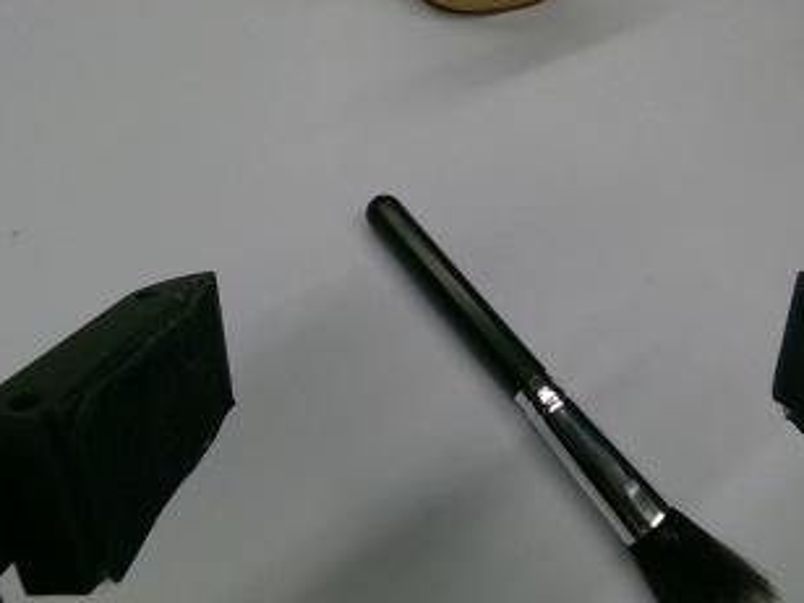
Prompt: If this shot were printed on clear film and looked at from the front, would the silver ferrule located at (633, 507) appear on the right or left of the black handle located at (510, 361)?
A. left B. right
Response: B. right

Prompt: If the photo were cut vertically halfway between the makeup brush located at (695, 570) and the black handle located at (510, 361), would the makeup brush located at (695, 570) be on the left or right piece?
A. left B. right
Response: B. right

Prompt: Would turning the camera left reduce the error in centring the makeup brush located at (695, 570)?
A. yes B. no
Response: B. no

Prompt: In a Cartesian frame with y pointing up over the image, would subtracting the y of the black handle located at (510, 361) from the y of the makeup brush located at (695, 570) give a positive or negative number?
A. negative B. positive
Response: A. negative

